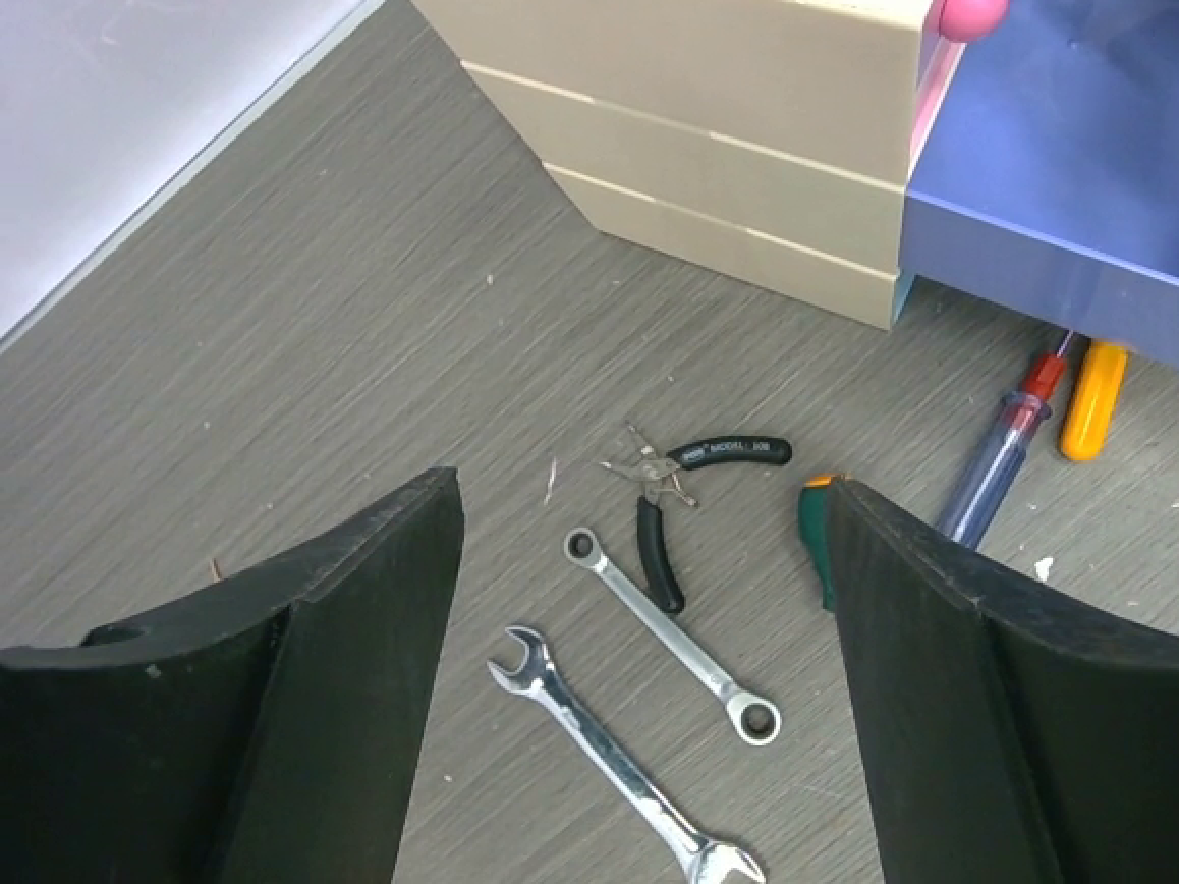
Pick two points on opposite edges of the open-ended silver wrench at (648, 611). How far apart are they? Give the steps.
Actual span ≈ 13.9 cm
Edges: (569, 532), (775, 738)
Span in pixels = √((775 - 569)² + (738 - 532)²) = 291 px
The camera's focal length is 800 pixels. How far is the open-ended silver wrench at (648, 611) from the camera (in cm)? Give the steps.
Distance from the camera = focal length · actual span / span in pixels = 800 · 13.9 / 291 = 38.2 cm
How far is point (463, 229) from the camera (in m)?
0.47
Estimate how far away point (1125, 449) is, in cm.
35.6
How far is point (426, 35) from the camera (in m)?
0.50
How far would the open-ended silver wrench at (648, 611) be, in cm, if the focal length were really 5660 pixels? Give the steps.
Distance from the camera = focal length · actual span / span in pixels = 5660 · 13.9 / 291 = 270.4 cm
